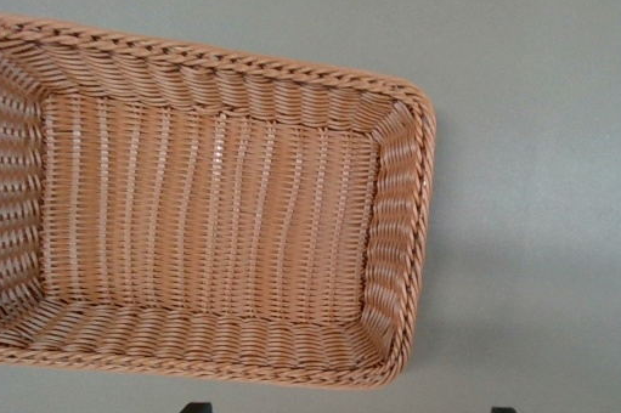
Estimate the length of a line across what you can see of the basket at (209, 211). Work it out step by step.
Actual span ≈ 24.5 cm
Edges: (190, 375), (214, 48)
Span in pixels = sqrt((214 - 190)^2 + (375 - 48)^2) = 328 px
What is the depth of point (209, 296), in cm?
41.1
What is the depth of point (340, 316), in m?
0.426
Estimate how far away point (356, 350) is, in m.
0.403
